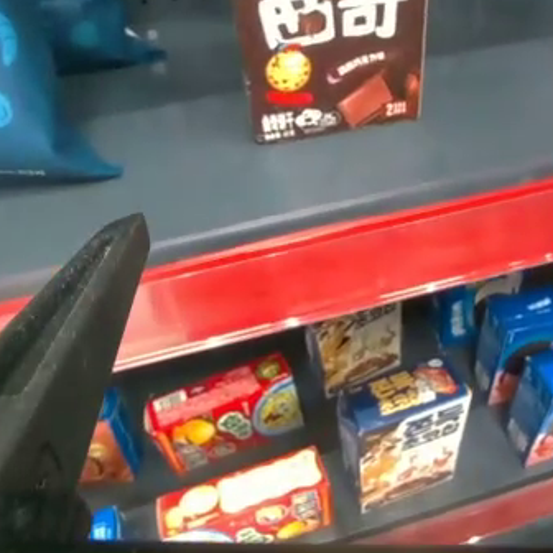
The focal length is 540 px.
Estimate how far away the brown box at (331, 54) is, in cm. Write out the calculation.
Physical size ≈ 9.4 cm
Opposite edges: (244, 54), (423, 54)
Size in the image = 423 - 244 = 179 px
Distance from the camera = focal length * physical size / size in the image = 540 * 9.4 / 179 = 28.4 cm
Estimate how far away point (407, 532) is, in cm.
55.5
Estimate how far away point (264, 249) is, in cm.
25.5
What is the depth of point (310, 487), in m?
0.50
